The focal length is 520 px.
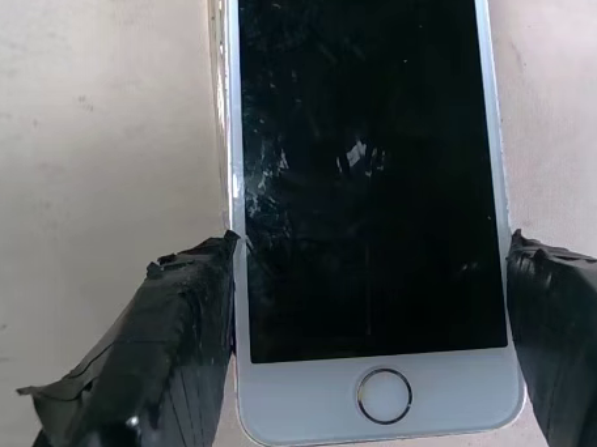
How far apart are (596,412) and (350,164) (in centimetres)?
5.7

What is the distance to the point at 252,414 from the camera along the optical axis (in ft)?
0.308

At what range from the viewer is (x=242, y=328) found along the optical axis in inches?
3.76

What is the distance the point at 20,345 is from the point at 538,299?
0.327ft

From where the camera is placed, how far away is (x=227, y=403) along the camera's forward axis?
10.6 cm

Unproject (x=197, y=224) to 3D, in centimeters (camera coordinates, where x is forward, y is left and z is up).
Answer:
(11.1, 2.1, 0.0)

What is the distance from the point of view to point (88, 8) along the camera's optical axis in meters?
0.113

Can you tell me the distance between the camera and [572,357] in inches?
2.79

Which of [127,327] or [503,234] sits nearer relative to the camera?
[127,327]

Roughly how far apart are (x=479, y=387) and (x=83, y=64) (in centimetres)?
10.4

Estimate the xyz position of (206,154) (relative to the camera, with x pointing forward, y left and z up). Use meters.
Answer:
(0.112, 0.020, 0.015)

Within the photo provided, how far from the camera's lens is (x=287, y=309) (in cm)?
9.6

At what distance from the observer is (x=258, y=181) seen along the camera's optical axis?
0.325ft

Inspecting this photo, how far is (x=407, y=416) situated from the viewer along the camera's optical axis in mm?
94

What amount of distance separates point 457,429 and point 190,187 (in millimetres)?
71

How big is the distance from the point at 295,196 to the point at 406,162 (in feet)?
0.073

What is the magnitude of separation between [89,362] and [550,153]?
4.16 inches

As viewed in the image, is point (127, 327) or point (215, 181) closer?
point (127, 327)

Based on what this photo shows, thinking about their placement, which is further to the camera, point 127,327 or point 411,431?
point 411,431

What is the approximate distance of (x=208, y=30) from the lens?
0.113 metres

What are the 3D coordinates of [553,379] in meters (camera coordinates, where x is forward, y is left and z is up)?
(0.078, -0.039, -0.024)
